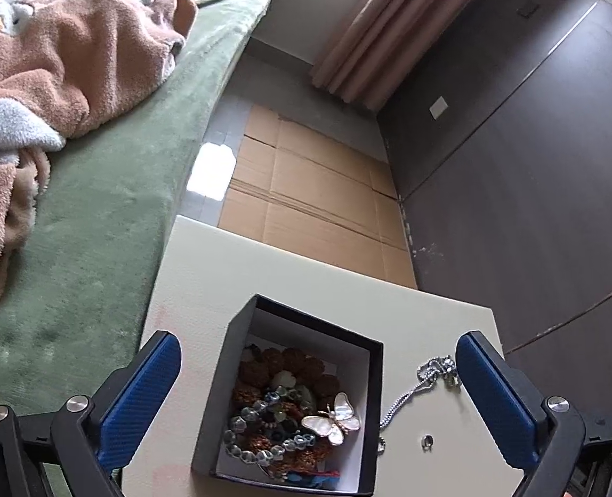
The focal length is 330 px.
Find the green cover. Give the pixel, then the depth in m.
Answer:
(63, 240), 0.200 m

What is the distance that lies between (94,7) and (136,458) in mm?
429

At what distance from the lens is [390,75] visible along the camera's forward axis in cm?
140.9

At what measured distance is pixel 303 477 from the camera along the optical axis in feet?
0.605

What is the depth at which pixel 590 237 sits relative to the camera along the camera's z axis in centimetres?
54.6

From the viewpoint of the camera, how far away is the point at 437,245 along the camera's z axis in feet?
3.412

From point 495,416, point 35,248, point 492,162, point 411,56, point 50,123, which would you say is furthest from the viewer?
point 411,56

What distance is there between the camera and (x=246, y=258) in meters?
0.280

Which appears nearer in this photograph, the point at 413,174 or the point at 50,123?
the point at 50,123

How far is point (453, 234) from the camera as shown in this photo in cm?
98.6

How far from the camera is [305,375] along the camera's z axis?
0.226 m

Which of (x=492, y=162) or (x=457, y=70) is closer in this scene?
(x=492, y=162)

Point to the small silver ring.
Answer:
(428, 441)

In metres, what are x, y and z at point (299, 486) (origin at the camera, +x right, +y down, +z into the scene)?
(-0.006, 0.162, 0.182)

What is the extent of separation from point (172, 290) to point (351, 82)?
4.880 ft

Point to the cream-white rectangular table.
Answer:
(314, 293)

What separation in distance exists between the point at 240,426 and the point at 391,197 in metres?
1.238

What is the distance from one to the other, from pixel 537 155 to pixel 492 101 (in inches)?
12.63

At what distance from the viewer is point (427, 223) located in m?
1.114

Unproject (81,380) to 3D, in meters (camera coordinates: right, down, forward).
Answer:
(-0.145, 0.086, 0.163)
